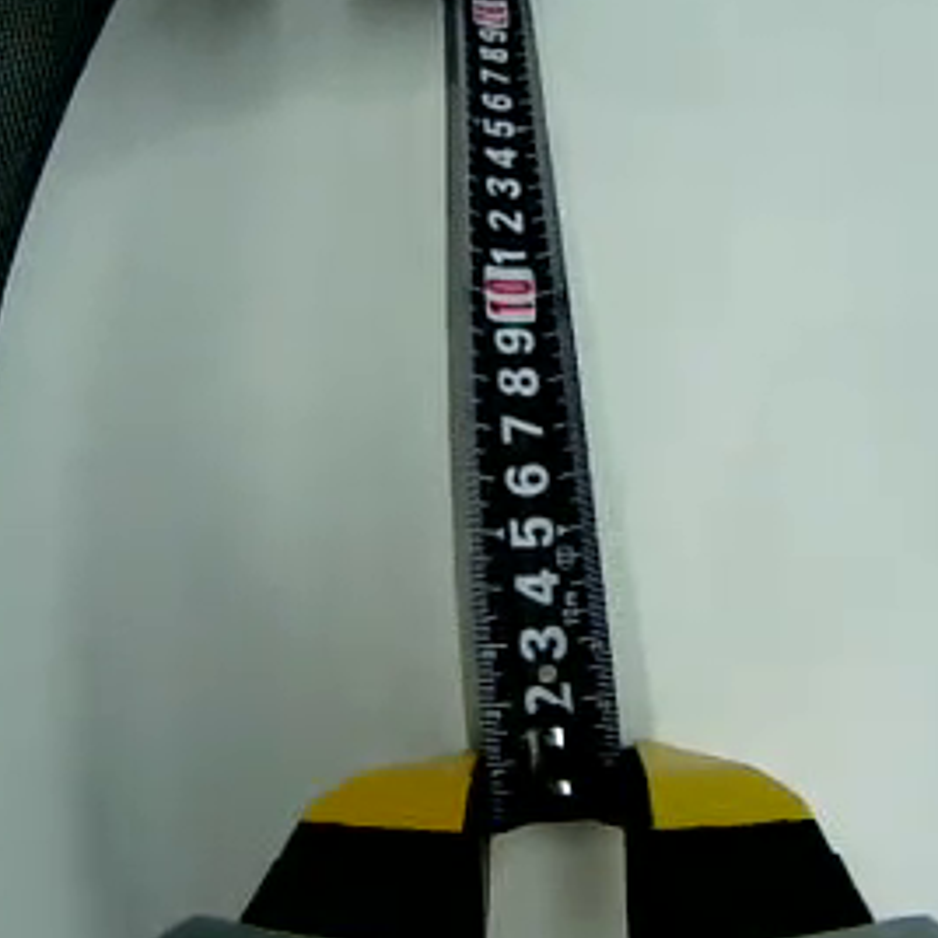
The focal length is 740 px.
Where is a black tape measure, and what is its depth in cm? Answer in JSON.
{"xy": [533, 614], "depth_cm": 12.2}
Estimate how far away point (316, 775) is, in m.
0.13
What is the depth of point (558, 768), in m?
0.11
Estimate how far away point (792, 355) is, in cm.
15.3
